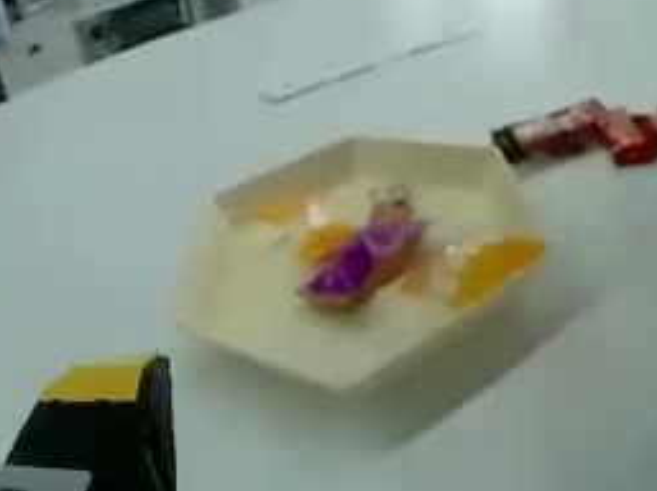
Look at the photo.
Ranking point column 310, row 328 and point column 116, row 387 by depth, the farther comes out as point column 310, row 328.
From the viewpoint of this photo, point column 479, row 24 is 67 centimetres away.
As far as I can tell, point column 435, row 90 is 51 centimetres from the camera.
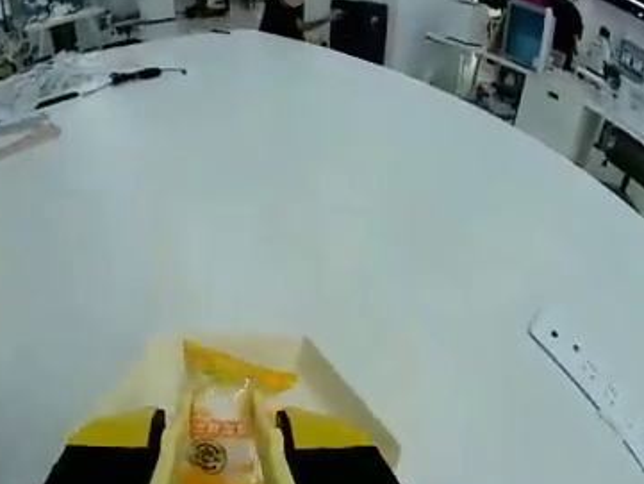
Ranking point column 516, row 77 and point column 512, row 397 by depth, the farther comes out as point column 516, row 77.
From the viewpoint of this photo, point column 109, row 8 is 444 centimetres away.
As far as I can tell, point column 9, row 45 is 366 centimetres from the camera.
